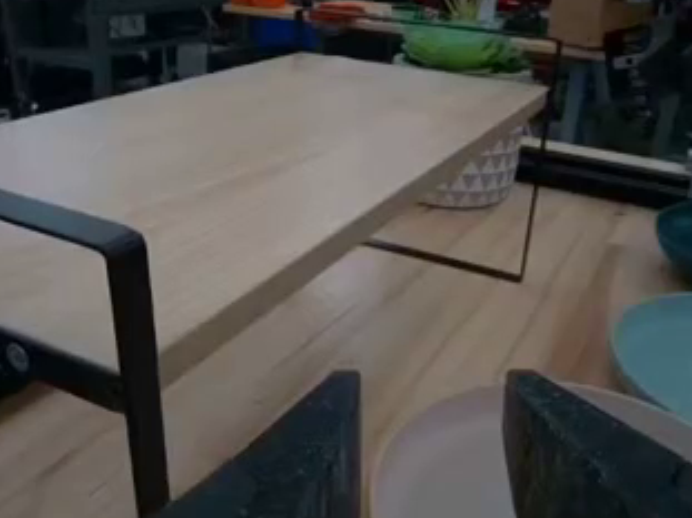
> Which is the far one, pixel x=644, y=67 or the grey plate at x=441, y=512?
pixel x=644, y=67
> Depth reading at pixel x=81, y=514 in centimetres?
31.7 centimetres
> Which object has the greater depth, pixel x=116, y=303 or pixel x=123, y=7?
pixel x=123, y=7
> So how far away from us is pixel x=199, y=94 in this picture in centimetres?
41.9 centimetres
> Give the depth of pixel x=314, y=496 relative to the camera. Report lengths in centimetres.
6.7 centimetres
